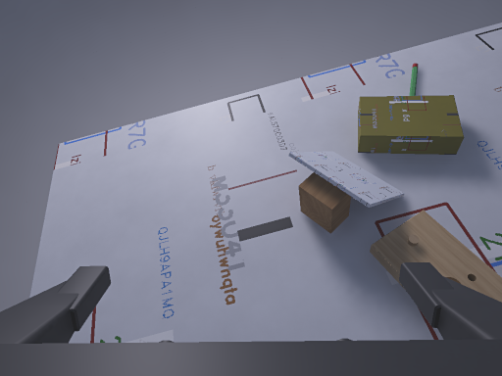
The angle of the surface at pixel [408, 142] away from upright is 0°.
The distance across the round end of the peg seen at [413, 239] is 1 cm.
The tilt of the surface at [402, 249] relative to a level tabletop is 0°.
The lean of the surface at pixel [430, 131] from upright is 88°.
